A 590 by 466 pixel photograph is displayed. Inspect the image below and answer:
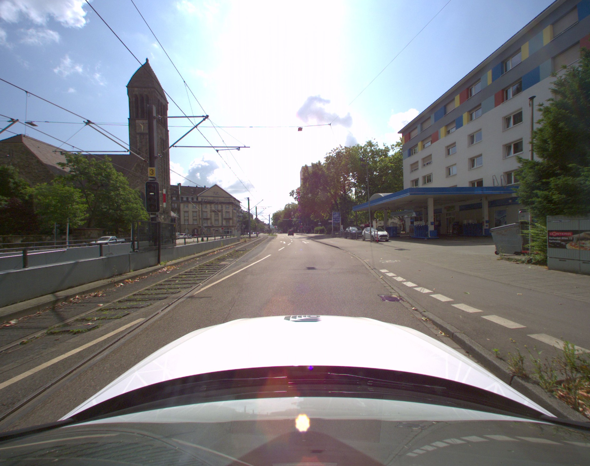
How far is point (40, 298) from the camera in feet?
16.0

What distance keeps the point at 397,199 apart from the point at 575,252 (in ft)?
61.8

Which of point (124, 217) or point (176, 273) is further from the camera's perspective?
point (124, 217)

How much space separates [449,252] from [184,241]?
1453 centimetres

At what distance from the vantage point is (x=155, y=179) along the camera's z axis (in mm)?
9678

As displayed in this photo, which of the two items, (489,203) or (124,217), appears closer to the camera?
(489,203)

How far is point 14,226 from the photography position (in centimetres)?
2730

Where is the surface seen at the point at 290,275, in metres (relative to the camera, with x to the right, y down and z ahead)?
(-0.30, 1.49, 7.59)

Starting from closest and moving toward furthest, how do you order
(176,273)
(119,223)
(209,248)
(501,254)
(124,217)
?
(176,273) → (501,254) → (209,248) → (124,217) → (119,223)

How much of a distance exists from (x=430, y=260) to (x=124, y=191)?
4685 cm

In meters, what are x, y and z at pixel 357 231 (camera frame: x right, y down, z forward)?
(6.73, 0.04, 25.33)

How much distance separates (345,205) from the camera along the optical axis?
49758 mm

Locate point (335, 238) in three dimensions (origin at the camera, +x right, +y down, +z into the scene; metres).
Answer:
(5.25, 0.97, 31.77)

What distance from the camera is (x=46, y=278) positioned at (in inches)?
199

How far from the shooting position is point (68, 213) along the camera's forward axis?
23.6 metres

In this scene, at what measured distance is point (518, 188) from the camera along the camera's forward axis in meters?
7.48

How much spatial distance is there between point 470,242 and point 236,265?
60.2 ft

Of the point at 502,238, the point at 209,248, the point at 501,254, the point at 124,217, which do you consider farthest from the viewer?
the point at 124,217

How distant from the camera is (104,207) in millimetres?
33313

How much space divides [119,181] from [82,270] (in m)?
42.2

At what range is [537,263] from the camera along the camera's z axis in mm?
7228

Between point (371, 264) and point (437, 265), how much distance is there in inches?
98.0

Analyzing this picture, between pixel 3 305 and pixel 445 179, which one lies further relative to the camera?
pixel 445 179
